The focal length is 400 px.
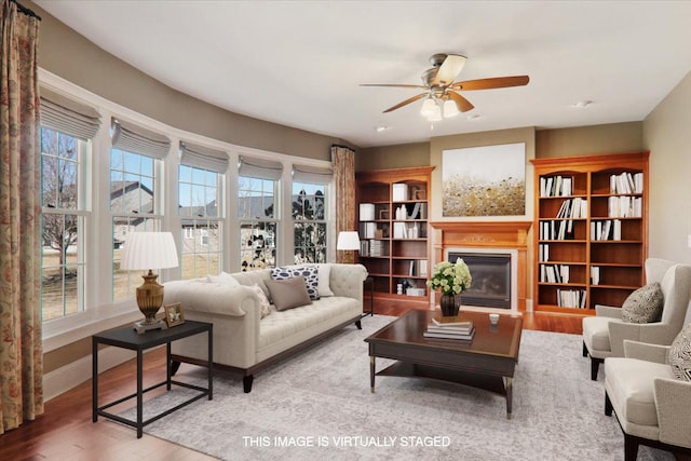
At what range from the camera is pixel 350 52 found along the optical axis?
11.4 feet

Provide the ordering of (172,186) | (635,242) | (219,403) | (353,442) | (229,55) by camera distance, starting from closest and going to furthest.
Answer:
(353,442), (219,403), (229,55), (172,186), (635,242)

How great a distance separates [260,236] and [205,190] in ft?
3.68

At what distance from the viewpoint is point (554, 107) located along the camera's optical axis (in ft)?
16.4

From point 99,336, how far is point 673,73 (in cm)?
551

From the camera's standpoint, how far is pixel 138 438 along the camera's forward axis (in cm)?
240

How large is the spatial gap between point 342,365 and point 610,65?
12.4ft

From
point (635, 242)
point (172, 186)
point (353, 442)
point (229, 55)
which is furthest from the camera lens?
point (635, 242)

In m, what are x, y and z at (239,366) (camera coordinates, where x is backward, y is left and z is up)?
(-3.11, 0.83, -1.07)

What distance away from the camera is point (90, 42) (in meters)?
3.32

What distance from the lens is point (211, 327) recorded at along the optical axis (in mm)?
3023

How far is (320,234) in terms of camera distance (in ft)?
22.0

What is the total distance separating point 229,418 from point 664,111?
5581 millimetres

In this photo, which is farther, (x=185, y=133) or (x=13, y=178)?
(x=185, y=133)

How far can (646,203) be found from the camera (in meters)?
5.40

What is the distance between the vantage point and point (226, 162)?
510 cm

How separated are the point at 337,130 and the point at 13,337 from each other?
4.82 metres

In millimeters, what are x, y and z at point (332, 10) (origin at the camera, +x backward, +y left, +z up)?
(-2807, 96, 1563)

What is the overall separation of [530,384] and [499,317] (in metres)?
0.65

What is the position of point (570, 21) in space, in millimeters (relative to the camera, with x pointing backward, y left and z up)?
(-2938, -1672, 1555)

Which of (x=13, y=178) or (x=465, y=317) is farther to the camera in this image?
(x=465, y=317)

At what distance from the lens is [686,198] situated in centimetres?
397
